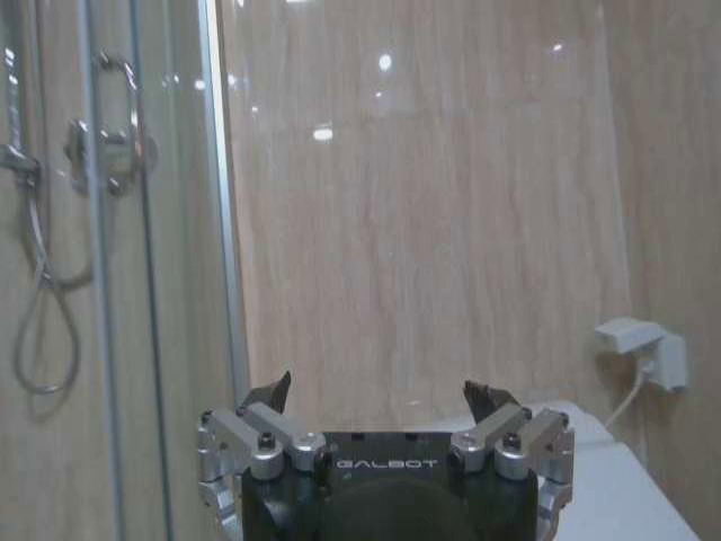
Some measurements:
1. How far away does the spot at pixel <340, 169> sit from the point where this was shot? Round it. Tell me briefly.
Roughly 91 cm from the viewpoint.
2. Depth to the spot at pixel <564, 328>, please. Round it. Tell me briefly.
92 cm.
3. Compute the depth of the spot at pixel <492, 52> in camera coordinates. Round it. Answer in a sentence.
It's roughly 93 cm from the lens.
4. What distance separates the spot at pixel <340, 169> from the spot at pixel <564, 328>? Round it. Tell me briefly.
65 cm
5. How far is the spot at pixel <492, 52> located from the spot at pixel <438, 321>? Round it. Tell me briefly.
Estimated: 54 cm.
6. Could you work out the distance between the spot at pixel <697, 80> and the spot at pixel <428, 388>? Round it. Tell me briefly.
About 74 cm.
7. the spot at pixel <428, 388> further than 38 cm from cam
Yes
